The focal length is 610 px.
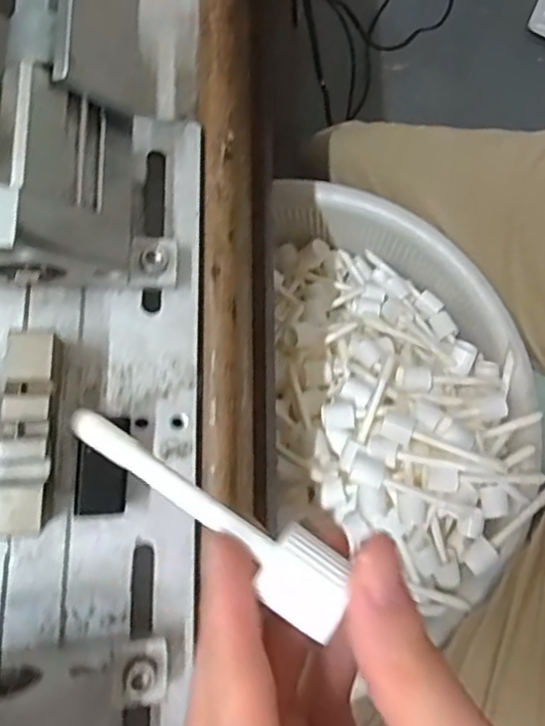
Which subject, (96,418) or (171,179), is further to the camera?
(171,179)

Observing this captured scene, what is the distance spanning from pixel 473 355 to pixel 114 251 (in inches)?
11.31

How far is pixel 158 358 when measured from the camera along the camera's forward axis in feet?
0.892

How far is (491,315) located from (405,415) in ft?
0.340

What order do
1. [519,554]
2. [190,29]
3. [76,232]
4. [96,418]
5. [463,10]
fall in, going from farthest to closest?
[463,10], [519,554], [190,29], [76,232], [96,418]

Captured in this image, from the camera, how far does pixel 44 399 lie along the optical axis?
23.0cm

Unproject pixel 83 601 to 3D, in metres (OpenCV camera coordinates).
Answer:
(-0.072, 0.089, 0.259)

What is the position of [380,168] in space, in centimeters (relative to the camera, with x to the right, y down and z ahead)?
(8.7, -15.7, 46.7)

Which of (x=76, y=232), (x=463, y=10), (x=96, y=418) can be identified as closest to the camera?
(x=96, y=418)

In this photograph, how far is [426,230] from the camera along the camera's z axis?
0.451 m

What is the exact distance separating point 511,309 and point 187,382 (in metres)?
0.270

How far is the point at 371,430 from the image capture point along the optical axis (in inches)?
16.79

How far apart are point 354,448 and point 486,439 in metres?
0.099

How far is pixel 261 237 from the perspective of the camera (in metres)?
0.346

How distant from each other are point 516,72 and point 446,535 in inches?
36.91

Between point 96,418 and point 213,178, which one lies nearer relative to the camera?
point 96,418

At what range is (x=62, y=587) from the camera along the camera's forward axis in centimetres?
26.0

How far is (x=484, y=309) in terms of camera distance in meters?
0.442

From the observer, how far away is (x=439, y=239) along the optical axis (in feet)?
1.470

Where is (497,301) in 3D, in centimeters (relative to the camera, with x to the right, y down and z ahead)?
(16.7, -4.6, 43.5)

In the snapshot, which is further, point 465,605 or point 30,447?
point 465,605

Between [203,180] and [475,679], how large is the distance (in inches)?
12.82

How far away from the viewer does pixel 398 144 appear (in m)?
0.456
